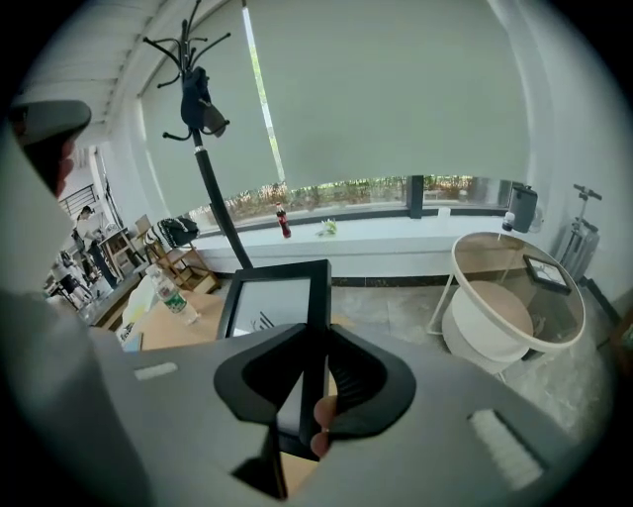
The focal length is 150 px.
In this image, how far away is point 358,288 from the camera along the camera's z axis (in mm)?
1043

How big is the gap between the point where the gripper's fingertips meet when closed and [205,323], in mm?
492

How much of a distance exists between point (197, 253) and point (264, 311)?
4.588 ft

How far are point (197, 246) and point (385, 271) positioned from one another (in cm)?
183.1

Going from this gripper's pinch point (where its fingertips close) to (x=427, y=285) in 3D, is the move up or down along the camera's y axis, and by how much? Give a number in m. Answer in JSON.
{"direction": "down", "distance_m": 0.190}

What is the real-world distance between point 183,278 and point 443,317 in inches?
93.15

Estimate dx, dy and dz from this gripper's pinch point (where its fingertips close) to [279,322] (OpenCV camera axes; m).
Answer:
(-0.026, 0.007, 0.010)

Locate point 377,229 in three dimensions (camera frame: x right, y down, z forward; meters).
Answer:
(0.365, -0.138, 0.886)

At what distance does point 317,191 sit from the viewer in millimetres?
1089

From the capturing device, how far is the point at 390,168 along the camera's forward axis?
29.10 inches

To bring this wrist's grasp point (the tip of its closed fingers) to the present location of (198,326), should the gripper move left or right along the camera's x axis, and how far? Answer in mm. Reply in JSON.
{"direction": "left", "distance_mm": 390}

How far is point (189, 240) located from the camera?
960 mm

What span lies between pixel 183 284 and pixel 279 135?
167.3 cm

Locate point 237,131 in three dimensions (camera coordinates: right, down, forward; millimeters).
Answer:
(-557, -829, 784)

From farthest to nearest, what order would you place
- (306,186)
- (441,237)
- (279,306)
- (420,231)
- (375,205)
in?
(375,205) → (306,186) → (420,231) → (441,237) → (279,306)

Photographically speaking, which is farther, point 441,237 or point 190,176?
point 190,176

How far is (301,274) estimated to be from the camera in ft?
0.425

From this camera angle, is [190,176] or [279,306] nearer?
[279,306]

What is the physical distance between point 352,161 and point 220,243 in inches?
51.21

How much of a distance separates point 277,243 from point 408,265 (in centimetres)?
87.1

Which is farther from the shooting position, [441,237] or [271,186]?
[271,186]

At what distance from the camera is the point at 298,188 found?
94.2cm

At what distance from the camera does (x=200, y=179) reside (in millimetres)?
1062

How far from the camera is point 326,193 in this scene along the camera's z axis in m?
1.081

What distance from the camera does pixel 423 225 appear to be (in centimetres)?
82.1

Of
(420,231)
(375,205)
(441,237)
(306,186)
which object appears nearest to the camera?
(441,237)

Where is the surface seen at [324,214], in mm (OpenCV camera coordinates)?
(48, -285, 1122)
